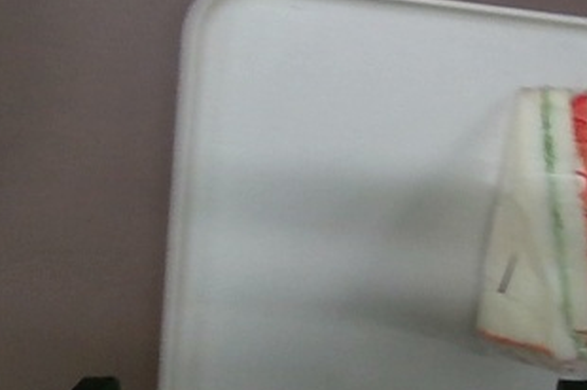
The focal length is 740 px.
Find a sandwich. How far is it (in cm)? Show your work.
Location: (561, 252)
Endpoints: (541, 362), (586, 91)
Size in pixels = √((586 - 541)² + (362 - 91)²) = 275 px
Actual size ≈ 15.1 cm
Distance = focal length · actual size / size in pixels = 740 · 15.1 / 275 = 40.6 cm
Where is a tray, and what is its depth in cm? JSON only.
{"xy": [319, 239], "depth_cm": 40.2}
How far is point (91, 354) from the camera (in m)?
0.411
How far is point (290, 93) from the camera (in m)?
0.388
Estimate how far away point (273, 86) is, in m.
0.387
